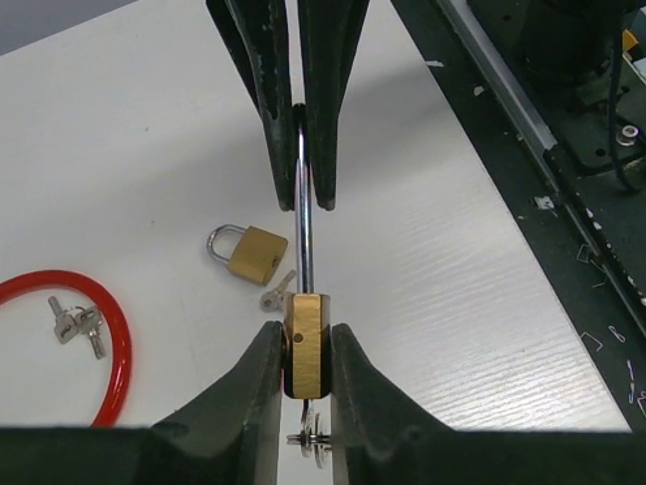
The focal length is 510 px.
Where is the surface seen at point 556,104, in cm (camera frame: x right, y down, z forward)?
(16.7, -9.8, 36.8)

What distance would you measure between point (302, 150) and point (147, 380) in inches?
10.49

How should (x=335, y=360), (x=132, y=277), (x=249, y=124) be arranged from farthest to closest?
(x=249, y=124), (x=132, y=277), (x=335, y=360)

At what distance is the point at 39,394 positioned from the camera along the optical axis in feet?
1.15

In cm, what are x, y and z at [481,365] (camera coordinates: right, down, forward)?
(9.7, 7.6, 30.8)

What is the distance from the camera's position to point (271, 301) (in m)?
0.35

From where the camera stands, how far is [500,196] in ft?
1.17

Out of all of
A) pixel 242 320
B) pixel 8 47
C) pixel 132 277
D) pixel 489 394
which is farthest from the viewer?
pixel 8 47

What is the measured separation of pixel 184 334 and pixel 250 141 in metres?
0.16

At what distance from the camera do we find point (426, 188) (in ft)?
1.21

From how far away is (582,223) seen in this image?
350 mm

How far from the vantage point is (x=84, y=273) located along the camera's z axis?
0.39 metres

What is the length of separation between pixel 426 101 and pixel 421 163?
0.06 metres

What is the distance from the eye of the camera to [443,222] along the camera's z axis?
0.35 metres

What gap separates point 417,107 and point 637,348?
0.749 ft

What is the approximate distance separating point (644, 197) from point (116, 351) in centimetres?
36.9

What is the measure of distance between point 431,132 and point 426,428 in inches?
13.29

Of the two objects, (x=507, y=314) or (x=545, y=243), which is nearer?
(x=507, y=314)

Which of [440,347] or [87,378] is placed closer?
[440,347]

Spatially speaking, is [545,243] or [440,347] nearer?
[440,347]

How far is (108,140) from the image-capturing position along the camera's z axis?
1.453 ft

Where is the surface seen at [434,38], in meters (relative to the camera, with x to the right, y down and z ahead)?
(0.097, -0.177, 0.449)

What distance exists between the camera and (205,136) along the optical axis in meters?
0.42
